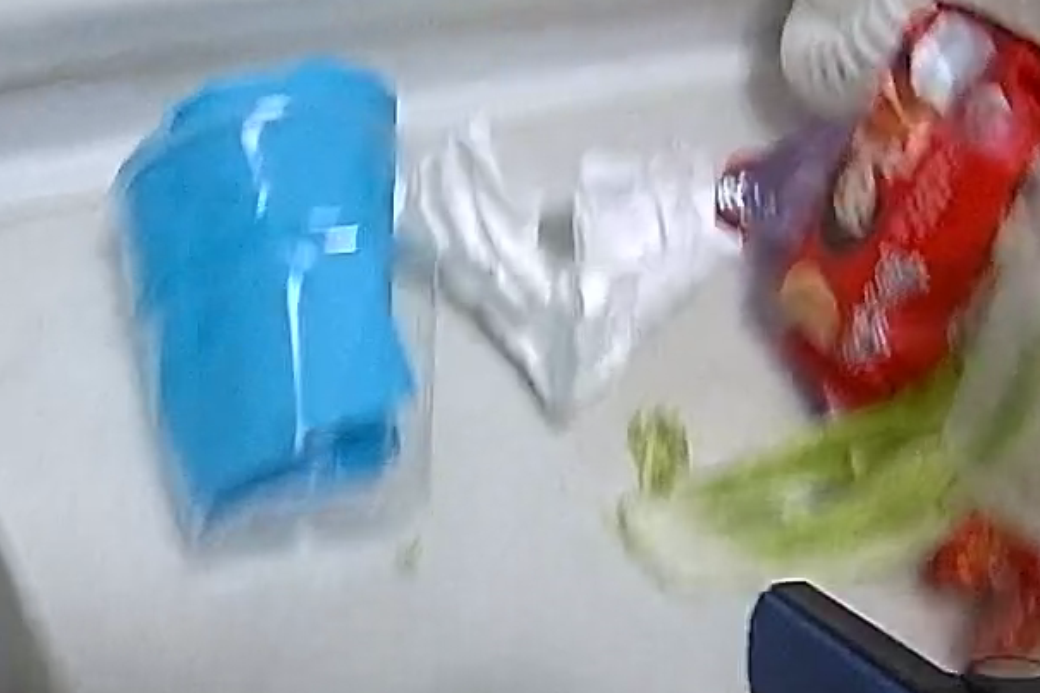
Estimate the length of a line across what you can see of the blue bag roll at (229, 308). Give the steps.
Real size ≈ 5.5 cm
Opposite edges: (132, 318), (399, 293)
Apparent size = √((399 - 132)² + (318 - 293)²) = 268 px
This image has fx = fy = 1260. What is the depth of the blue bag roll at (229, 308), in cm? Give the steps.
Depth = focal length · real size / apparent size = 1260 · 5.5 / 268 = 25.9 cm
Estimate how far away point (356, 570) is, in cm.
26.2
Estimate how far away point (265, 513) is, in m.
0.248
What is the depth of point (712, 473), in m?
0.309
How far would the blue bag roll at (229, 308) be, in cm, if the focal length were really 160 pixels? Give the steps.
Depth = focal length · real size / apparent size = 160 · 5.5 / 268 = 3.3 cm
